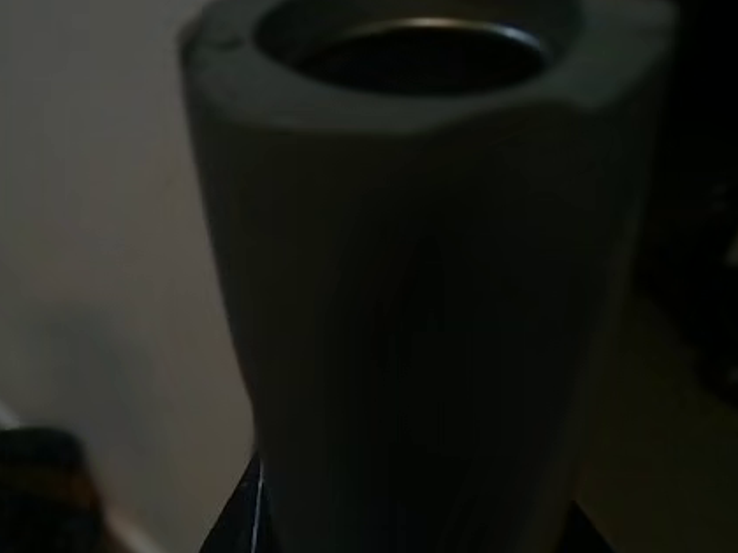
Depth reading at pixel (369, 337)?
About 0.047m.

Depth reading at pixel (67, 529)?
About 0.859m.

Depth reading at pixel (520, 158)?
About 0.045m.

